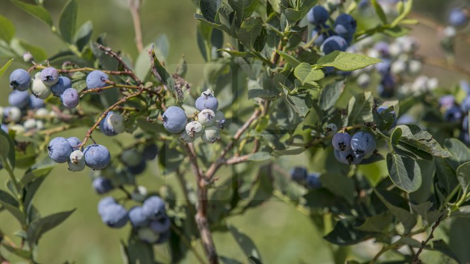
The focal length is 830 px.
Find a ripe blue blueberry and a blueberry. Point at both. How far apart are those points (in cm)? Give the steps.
Ripe blue blueberry: pixel (114, 216), depth ≈ 54.8 cm
Blueberry: pixel (333, 44), depth ≈ 47.6 cm
Difference across the image ≈ 17.2 cm
Depth difference = 54.8 - 47.6 = 7.2 cm
Distance = √(difference across the image² + depth difference²) = √(17.2² + 7.2²) = 18.6 cm
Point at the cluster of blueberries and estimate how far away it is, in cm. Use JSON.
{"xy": [138, 218], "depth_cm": 54.7}
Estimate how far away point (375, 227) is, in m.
0.501
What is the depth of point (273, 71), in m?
0.454
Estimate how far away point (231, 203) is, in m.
0.598
